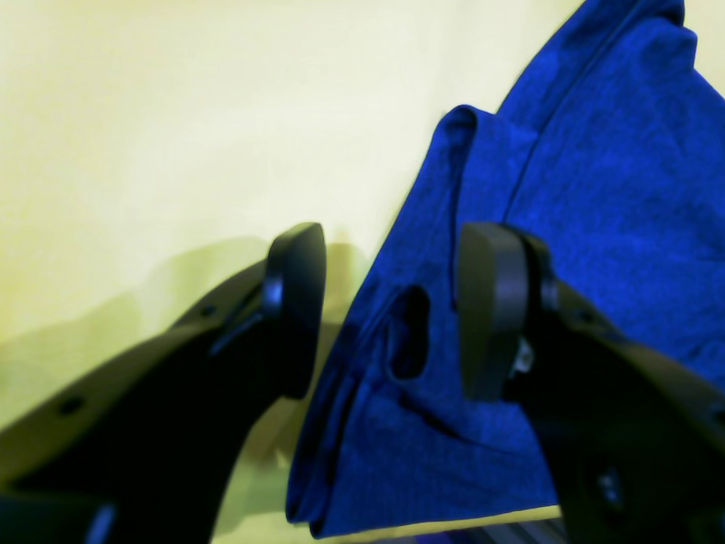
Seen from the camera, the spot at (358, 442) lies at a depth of 161 mm.
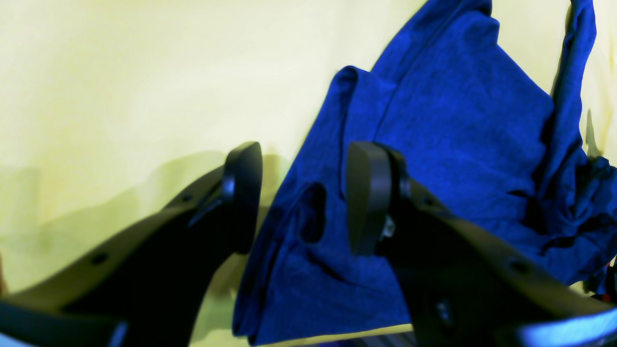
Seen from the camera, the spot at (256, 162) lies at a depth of 107 mm.
